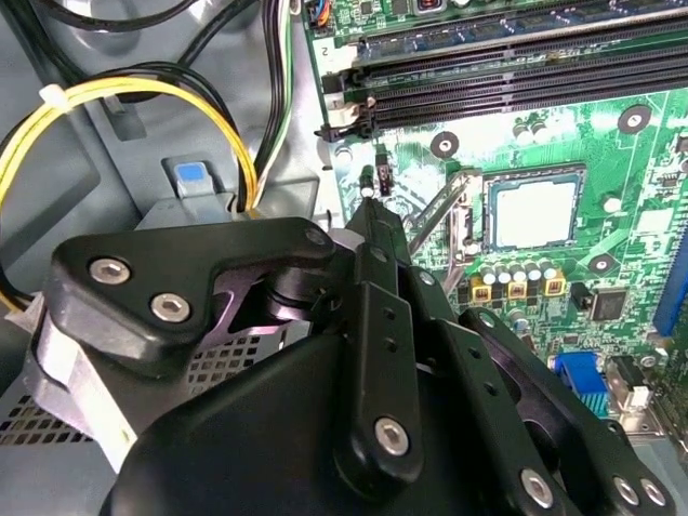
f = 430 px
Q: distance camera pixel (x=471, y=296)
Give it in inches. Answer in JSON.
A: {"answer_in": 9.0}
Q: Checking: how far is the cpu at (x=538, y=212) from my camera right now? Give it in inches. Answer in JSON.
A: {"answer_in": 7.6}
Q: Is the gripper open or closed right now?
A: The black fingers look closed, with their tips brought together.
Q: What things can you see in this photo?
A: Black gripper, green circuit board, processor, memory slots, yellow and black cables, metal case
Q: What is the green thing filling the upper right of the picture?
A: A computer motherboard
